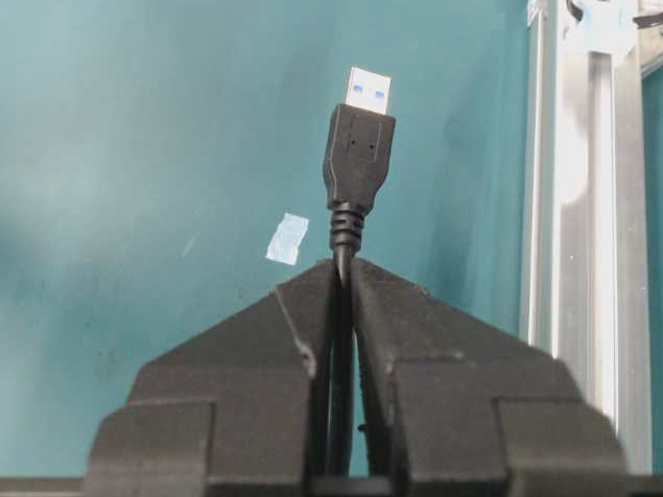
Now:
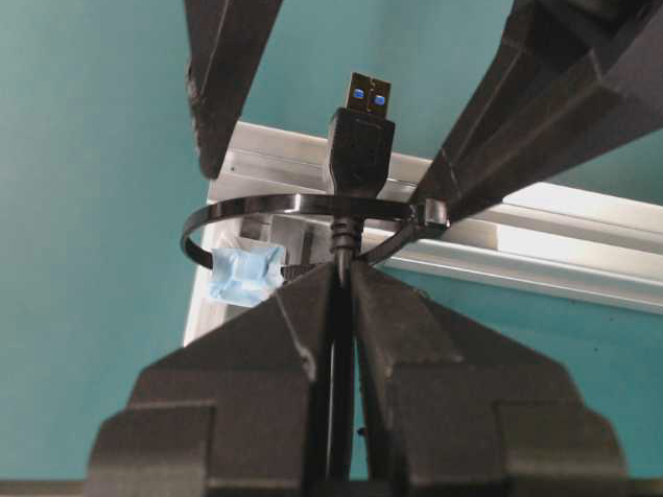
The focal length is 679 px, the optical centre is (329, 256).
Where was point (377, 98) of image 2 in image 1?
moved
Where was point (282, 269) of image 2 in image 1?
[635, 19]
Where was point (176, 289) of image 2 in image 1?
[514, 70]
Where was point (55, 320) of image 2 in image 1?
[425, 90]
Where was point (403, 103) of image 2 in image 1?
out of view
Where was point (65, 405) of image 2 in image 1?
[442, 151]
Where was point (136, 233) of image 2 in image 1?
[476, 28]
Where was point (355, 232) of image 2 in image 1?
moved
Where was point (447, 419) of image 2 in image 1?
on the gripper
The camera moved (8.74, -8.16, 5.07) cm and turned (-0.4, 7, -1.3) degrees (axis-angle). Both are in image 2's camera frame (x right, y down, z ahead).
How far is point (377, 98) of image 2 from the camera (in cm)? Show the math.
Match in image 1: it moved, so can't triangulate
Estimated depth ≈ 17.0 cm
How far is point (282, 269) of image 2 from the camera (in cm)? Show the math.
Match in image 1: (635, 19)
Lens distortion: small
Corrected for the turn = (635, 19) rotated by (0.4, -7, 1.3) degrees = (546, 30)
Shift in x = 546 - 282 = 264 px
Pixels from centre = 546 - 329 = 217 px
Depth = (focal length * move right - pixels from centre * move ahead) / shift = (679 * 8.74 - 217 * 5.07) / 264 = (5934.46 - 1100.19) / 264 = 4834.27 / 264 = 18.3 cm
